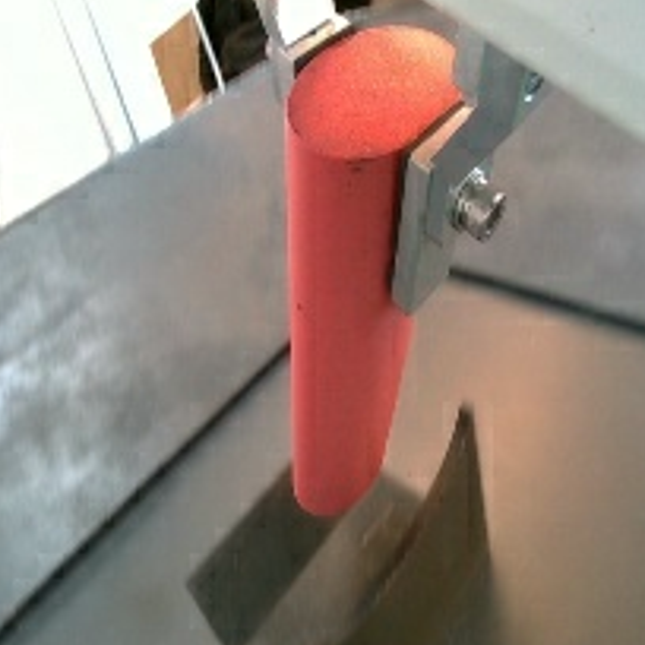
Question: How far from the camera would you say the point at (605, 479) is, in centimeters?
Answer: 26.5 cm.

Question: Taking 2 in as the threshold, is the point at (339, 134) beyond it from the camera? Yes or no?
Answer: Yes.

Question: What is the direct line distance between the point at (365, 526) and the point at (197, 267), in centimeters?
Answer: 23.9 cm.

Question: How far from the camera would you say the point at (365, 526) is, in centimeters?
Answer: 28.5 cm.

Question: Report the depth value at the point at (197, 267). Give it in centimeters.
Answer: 43.8 cm.

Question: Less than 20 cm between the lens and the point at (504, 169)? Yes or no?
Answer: No.

